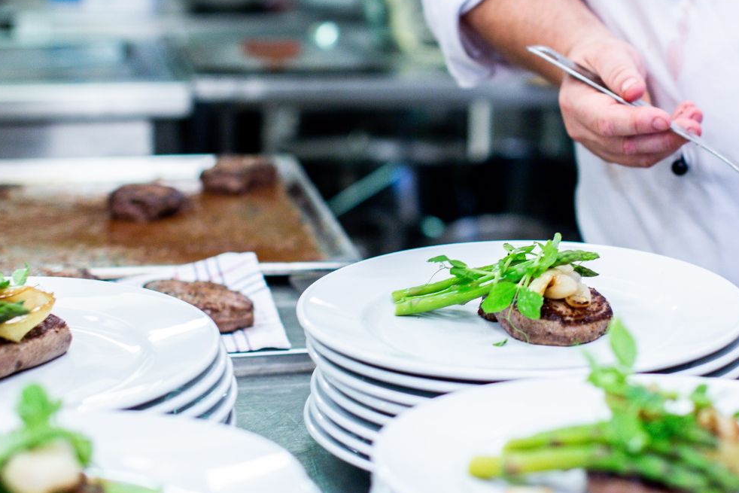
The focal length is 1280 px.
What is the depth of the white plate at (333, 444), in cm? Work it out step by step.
Edges: (305, 401), (371, 471)
True span ≈ 8.2 cm
Apparent span = √((371 − 305)² + (471 − 401)²) = 96 px
Depth = focal length × true span ÷ apparent span = 1280 × 8.2 ÷ 96 = 109.3 cm
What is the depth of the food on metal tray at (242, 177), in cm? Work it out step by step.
Edges: (200, 175), (276, 174)
True span ≈ 14.1 cm
Apparent span = √((276 − 200)² + (175 − 174)²) = 76 px
Depth = focal length × true span ÷ apparent span = 1280 × 14.1 ÷ 76 = 237.5 cm
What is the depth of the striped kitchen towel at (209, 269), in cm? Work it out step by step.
Edges: (121, 281), (266, 281)
True span ≈ 18.6 cm
Apparent span = 266 − 121 = 145 px
Depth = focal length × true span ÷ apparent span = 1280 × 18.6 ÷ 145 = 164.2 cm
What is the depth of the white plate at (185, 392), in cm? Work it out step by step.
Edges: (140, 411), (228, 356)
True span ≈ 8.4 cm
Apparent span = √((228 − 140)² + (411 − 356)²) = 104 px
Depth = focal length × true span ÷ apparent span = 1280 × 8.4 ÷ 104 = 103.4 cm
